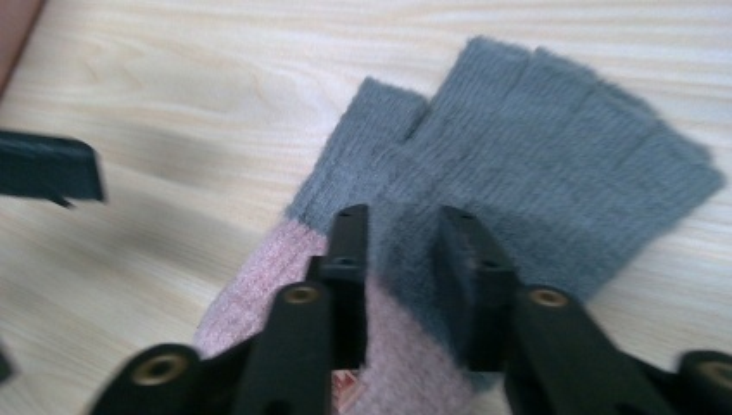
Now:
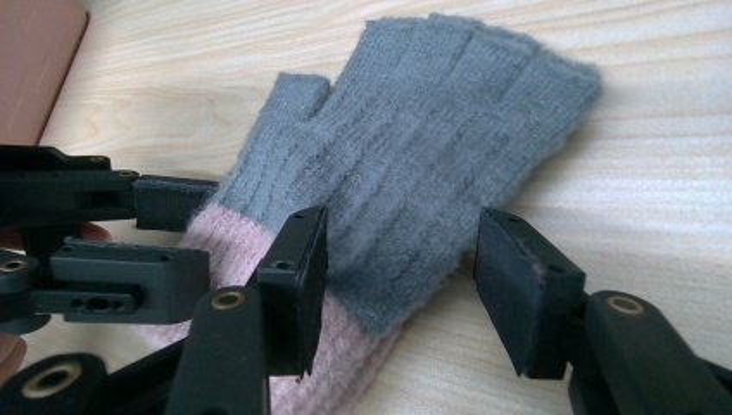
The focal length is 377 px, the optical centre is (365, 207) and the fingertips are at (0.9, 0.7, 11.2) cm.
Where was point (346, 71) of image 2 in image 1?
[444, 93]
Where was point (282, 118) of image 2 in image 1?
[372, 133]
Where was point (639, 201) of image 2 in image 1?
out of view
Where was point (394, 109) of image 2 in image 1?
[504, 154]
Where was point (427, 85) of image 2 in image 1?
[540, 134]
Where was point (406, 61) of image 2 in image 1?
[516, 100]
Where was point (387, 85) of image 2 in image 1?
[493, 122]
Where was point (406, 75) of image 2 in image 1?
[516, 116]
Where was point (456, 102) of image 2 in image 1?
[571, 161]
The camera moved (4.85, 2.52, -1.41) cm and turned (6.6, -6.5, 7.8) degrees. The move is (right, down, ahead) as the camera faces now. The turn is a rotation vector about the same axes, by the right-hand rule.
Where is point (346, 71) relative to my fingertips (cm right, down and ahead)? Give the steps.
Match in image 1: (444, 93)
Lens distortion: small
Corrected for the turn = (444, 93) rotated by (-6.6, 6.5, -7.8) degrees = (473, 124)
Disparity in x = 473 - 346 = 127 px
Pixels from centre = 473 - 365 = 108 px
Depth = (focal length * move right - pixels from centre * move ahead) / disparity = (377 * 4.85 - 108 * (-1.41)) / 127 = (1828.45 - (-152.28)) / 127 = 1980.73 / 127 = 15.6 cm
Right of the camera = (x - centre x) * depth / focal length = (346 - 365) * 15.6 / 377 = -0.8 cm
Down from the camera = (y - centre y) * depth / focal length = (71 - 207) * 15.6 / 377 = -5.6 cm
From the fingertips = (right, down, depth) - fingertips = (-0.8, -5.6, 15.6) - (0.9, 0.7, 11.2) = (-1.7, -6.3, 4.4) cm
Between the fingers? no
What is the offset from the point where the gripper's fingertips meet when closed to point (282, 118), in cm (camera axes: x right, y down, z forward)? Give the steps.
Match in image 1: (372, 133)
Lens distortion: small
Corrected for the turn = (372, 133) rotated by (-6.6, 6.5, -7.8) degrees = (407, 174)
Disparity in x = 407 - 282 = 125 px
Pixels from centre = 407 - 365 = 42 px
Depth = (focal length * move right - pixels from centre * move ahead) / disparity = (377 * 4.85 - 42 * (-1.41)) / 125 = (1828.45 - (-59.22)) / 125 = 1887.67 / 125 = 15.1 cm
Right of the camera = (x - centre x) * depth / focal length = (282 - 365) * 15.1 / 377 = -3.3 cm
Down from the camera = (y - centre y) * depth / focal length = (118 - 207) * 15.1 / 377 = -3.6 cm
From the fingertips = (right, down, depth) - fingertips = (-3.3, -3.6, 15.1) - (0.9, 0.7, 11.2) = (-4.2, -4.3, 3.9) cm
Between the fingers? no
